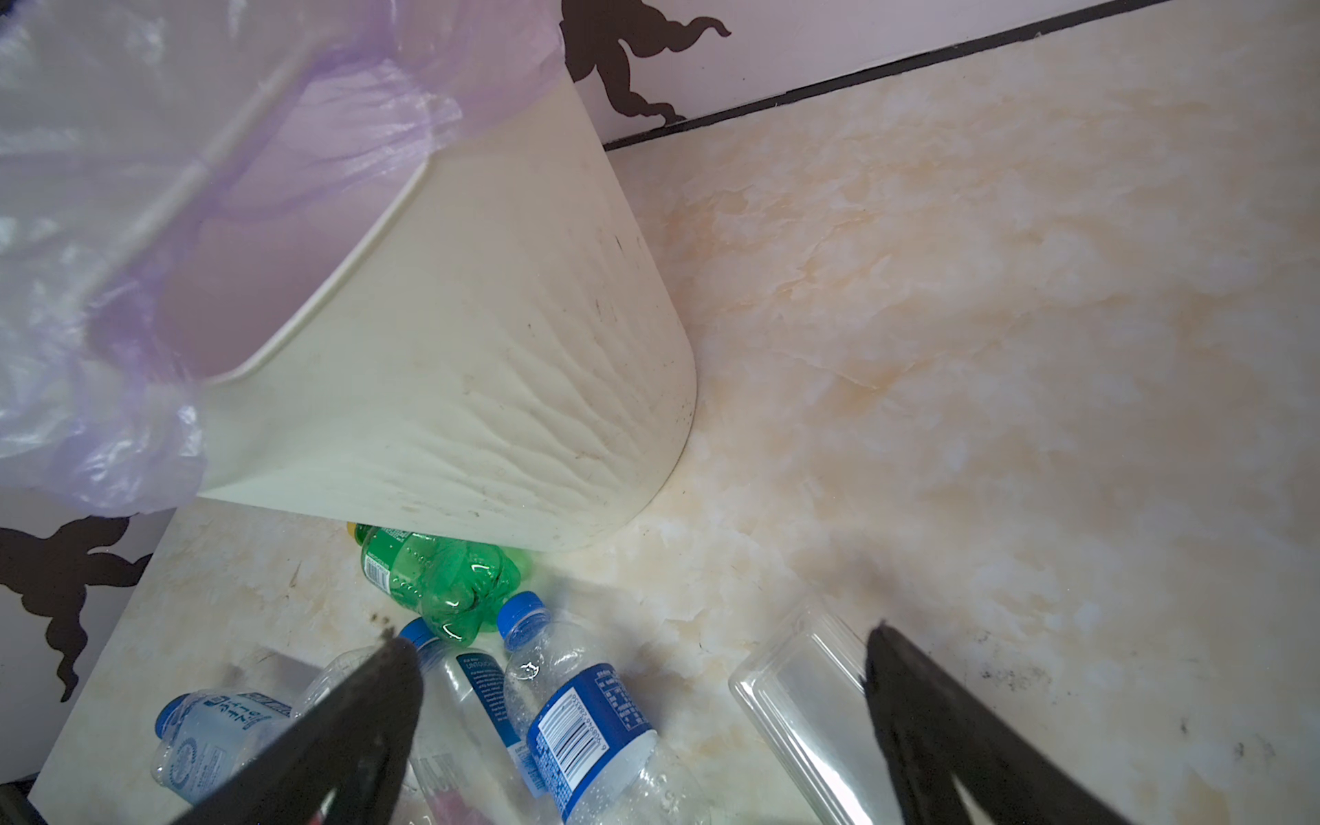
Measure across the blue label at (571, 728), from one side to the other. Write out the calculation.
Physical size ≈ 4.0 cm
Edge pixels: (546, 705), (608, 762)
Apparent size = √((608 − 546)² + (762 − 705)²) = 84 px
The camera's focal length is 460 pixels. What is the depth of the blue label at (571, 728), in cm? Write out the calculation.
Distance = focal length × physical size / apparent size = 460 × 4.0 / 84 = 21.9 cm
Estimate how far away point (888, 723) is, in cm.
8.7
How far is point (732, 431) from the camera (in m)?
0.32
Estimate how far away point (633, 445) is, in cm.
26.5
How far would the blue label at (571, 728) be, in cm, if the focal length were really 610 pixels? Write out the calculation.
Distance = focal length × physical size / apparent size = 610 × 4.0 / 84 = 29.0 cm
